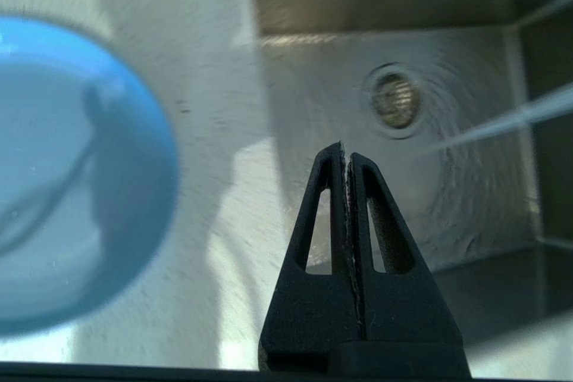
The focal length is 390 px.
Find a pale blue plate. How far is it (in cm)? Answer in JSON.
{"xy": [36, 176], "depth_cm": 25.0}
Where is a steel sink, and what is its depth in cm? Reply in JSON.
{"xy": [518, 194], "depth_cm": 66.7}
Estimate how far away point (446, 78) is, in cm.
63.1
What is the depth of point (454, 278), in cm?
56.9
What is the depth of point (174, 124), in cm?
28.3
